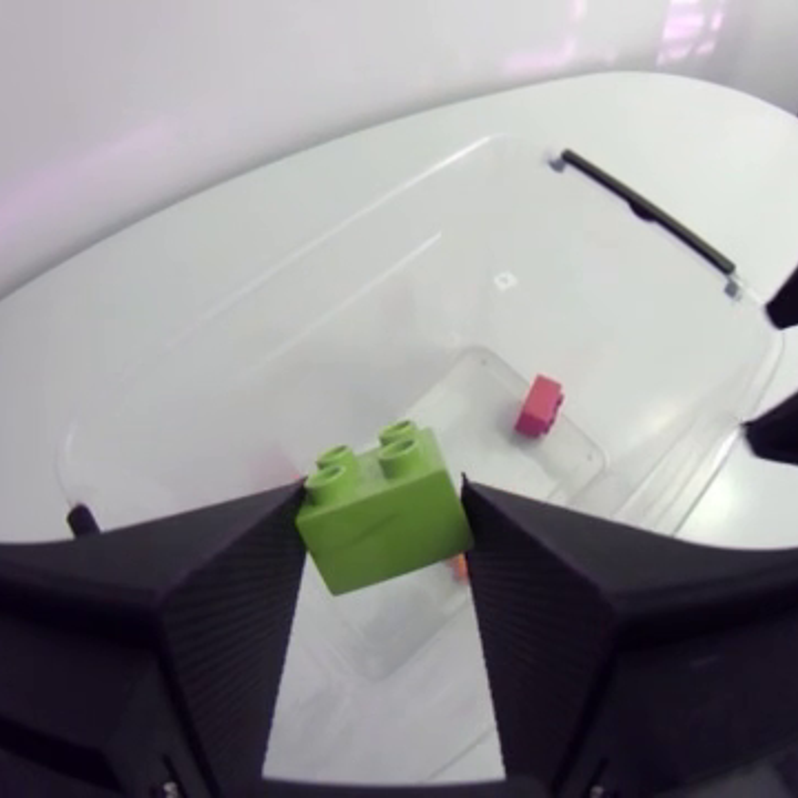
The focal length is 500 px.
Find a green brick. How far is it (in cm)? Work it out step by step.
Pixel: (384, 524)
Edge pixels: (302, 535), (448, 480)
Apparent span = √((448 - 302)² + (535 - 480)²) = 156 px
True span ≈ 3.0 cm
Distance from the camera = focal length · true span / apparent span = 500 · 3.0 / 156 = 9.6 cm
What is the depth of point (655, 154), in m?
0.499
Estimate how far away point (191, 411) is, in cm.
21.7
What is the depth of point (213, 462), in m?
0.245
